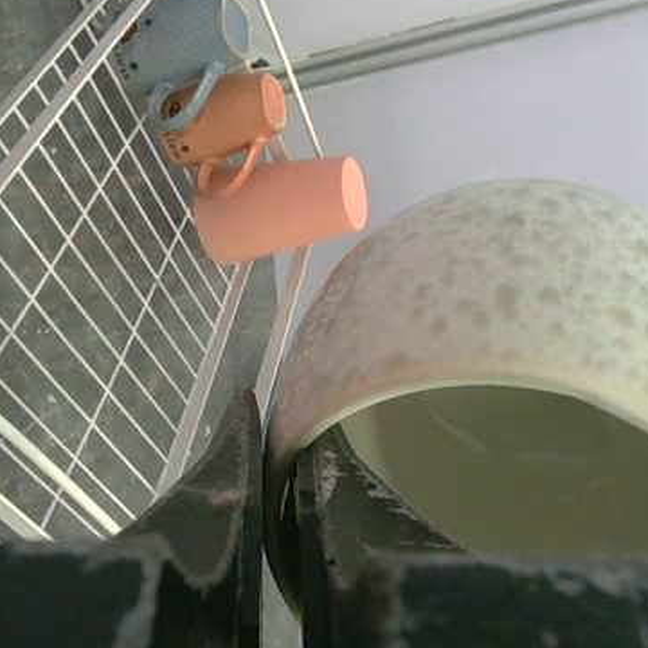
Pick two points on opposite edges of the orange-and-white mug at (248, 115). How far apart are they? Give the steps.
Real span ~ 9.0 cm
Endpoints: (196, 164), (281, 86)
Span in the image = sqrt((281 - 196)**2 + (164 - 86)**2) = 115 px
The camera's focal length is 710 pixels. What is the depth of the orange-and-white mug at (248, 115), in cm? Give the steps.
Distance = focal length * real span / span in the image = 710 * 9.0 / 115 = 55.6 cm
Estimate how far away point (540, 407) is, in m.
0.15
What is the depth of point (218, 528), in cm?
8.2
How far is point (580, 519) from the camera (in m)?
0.15
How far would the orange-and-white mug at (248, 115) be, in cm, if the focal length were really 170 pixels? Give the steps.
Distance = focal length * real span / span in the image = 170 * 9.0 / 115 = 13.3 cm
